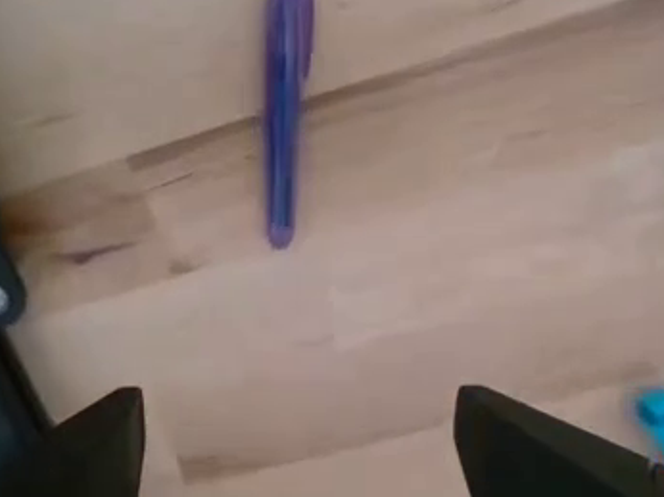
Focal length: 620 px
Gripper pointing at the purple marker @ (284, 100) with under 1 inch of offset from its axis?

no

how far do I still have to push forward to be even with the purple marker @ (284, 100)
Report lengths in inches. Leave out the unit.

4.4

